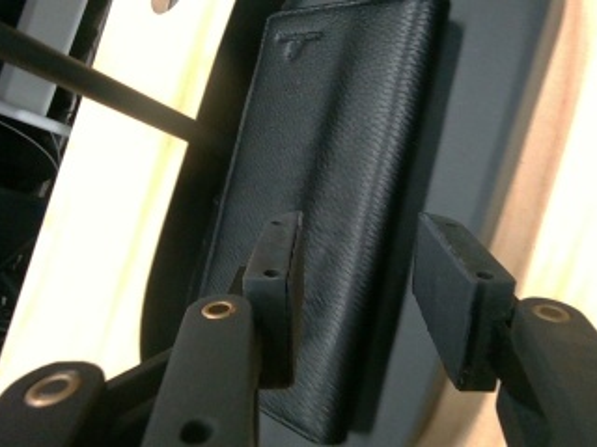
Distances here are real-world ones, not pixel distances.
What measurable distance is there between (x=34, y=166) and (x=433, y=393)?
1746 mm

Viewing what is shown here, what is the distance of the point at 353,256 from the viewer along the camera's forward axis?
16.2 cm

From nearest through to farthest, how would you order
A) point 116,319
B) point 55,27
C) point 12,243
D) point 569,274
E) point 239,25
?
point 569,274, point 239,25, point 116,319, point 55,27, point 12,243

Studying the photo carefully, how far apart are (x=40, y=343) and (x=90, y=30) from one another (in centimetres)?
135.9

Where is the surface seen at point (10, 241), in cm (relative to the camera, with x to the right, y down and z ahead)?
(-98.4, 6.1, 143.4)

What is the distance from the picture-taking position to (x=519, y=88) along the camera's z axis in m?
0.151

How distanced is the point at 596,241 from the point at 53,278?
37.2 centimetres

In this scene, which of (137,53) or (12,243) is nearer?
(137,53)

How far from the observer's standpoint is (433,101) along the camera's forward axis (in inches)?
6.59

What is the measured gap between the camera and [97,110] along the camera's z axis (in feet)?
1.144

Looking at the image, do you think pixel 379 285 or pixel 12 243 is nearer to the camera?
pixel 379 285

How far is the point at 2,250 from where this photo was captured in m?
1.452

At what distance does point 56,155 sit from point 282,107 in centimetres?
163.4

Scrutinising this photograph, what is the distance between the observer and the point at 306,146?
7.31 inches

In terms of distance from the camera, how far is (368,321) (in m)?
0.163

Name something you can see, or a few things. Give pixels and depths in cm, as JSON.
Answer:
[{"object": "black grained-leather wallet", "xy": [336, 187], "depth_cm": 17.2}]

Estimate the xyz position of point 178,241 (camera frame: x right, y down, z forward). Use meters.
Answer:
(-0.064, 0.010, 0.221)

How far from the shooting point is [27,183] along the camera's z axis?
1.542 m
